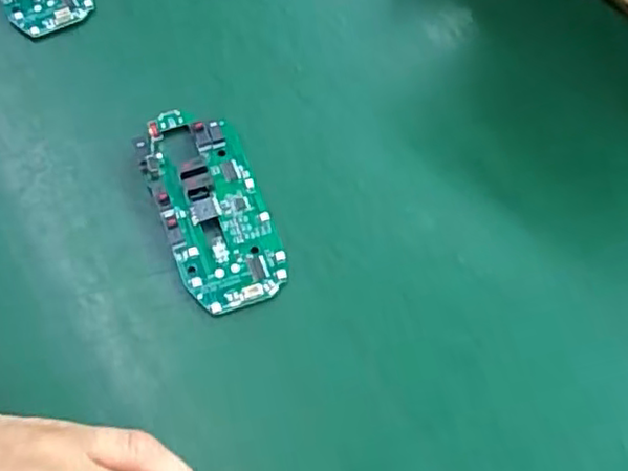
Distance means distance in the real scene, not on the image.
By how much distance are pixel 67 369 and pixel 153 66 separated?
150 mm

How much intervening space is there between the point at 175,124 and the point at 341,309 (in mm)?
114

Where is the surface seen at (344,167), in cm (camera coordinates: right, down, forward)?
(1.3, -3.2, 32.9)

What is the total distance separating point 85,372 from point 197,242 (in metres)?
0.07

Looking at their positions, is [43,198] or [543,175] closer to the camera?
[43,198]

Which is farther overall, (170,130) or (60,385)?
(170,130)

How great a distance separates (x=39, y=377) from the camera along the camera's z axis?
26.7 centimetres

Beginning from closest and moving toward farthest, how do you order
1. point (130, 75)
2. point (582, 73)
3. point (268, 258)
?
1. point (268, 258)
2. point (130, 75)
3. point (582, 73)

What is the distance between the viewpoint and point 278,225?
0.31m

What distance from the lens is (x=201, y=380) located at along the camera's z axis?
0.909ft

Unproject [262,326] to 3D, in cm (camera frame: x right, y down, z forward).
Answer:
(-2.2, 3.7, 29.0)

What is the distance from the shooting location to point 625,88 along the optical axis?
0.36 metres

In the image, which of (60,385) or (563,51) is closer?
(60,385)

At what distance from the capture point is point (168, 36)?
1.111 feet

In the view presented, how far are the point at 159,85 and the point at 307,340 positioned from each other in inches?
5.51

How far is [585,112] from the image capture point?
36.1 centimetres

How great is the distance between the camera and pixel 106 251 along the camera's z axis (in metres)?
0.29

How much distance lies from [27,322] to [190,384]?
72 millimetres

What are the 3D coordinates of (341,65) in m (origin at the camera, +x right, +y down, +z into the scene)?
(0.013, -0.086, 0.361)

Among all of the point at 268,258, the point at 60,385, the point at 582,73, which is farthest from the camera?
the point at 582,73

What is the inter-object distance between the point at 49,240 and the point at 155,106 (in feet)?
0.27

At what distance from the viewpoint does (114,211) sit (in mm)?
300

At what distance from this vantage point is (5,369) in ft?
0.87
